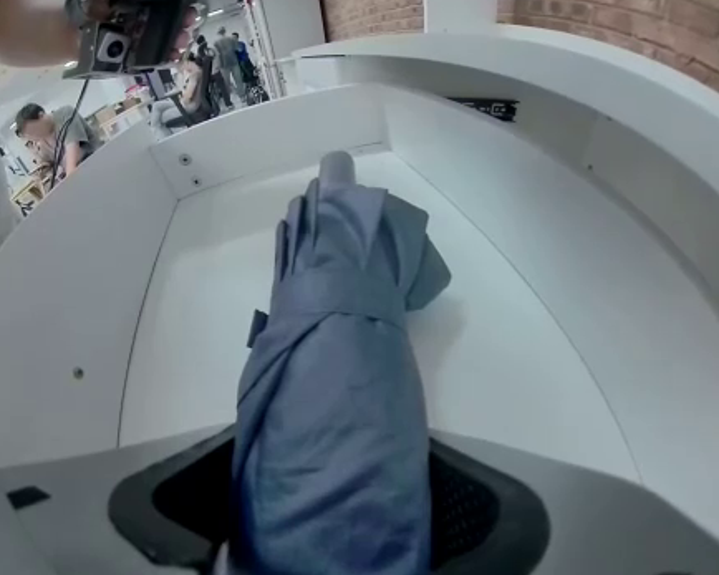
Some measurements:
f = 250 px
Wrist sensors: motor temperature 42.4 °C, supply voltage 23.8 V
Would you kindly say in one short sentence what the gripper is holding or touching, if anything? The gripper appears to be holding a folded umbrella.
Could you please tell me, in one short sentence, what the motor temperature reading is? The motor temperature is 42.4 °C.
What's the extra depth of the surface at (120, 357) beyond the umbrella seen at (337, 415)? Roughly 5.1 cm.
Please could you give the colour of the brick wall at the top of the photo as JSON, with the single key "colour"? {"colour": "reddish-brown"}
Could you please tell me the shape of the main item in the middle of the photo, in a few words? Long and roughly cylindrical
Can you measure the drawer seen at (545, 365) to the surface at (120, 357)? Close to 26.6 cm.
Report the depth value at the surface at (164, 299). That's 16.3 cm.
